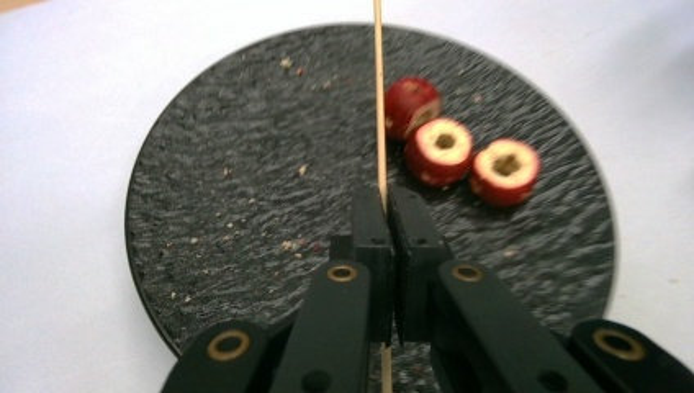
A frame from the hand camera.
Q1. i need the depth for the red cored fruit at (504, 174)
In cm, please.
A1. 16.3

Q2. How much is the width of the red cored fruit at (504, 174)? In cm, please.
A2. 2.6

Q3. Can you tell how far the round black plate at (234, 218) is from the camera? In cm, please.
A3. 15.1

